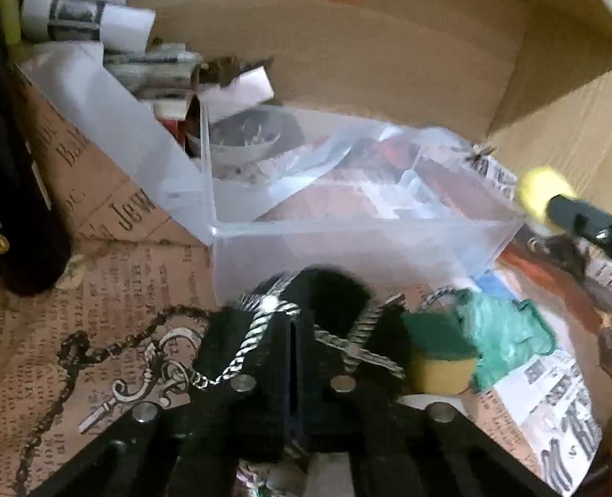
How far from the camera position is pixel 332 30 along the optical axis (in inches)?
12.48

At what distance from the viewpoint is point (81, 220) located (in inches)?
7.63

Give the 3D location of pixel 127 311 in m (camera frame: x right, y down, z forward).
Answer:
(-0.116, 0.042, 0.180)

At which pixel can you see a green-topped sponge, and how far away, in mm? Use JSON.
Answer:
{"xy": [441, 357], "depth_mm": 143}

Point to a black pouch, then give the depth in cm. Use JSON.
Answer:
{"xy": [330, 290], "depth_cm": 14.9}

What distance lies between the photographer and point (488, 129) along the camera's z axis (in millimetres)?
494

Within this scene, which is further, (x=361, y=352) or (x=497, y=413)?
(x=497, y=413)

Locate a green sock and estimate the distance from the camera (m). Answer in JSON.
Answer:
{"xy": [508, 331], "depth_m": 0.189}

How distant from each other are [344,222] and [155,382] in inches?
5.49

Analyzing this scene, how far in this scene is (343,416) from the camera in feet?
0.233

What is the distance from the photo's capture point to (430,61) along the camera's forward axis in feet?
1.234

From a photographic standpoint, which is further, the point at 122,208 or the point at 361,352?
the point at 122,208

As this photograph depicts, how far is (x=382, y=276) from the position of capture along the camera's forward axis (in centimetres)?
22.8

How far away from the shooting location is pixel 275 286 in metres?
0.146

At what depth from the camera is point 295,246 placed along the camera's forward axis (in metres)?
0.170

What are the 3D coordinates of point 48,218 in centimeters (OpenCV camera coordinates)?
(-18.2, -2.0, 16.8)

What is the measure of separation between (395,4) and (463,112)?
0.761 ft

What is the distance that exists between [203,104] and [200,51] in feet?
0.393

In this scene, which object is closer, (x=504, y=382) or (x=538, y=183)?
(x=538, y=183)

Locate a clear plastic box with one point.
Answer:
(346,228)

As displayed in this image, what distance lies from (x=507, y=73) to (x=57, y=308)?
67.7 centimetres
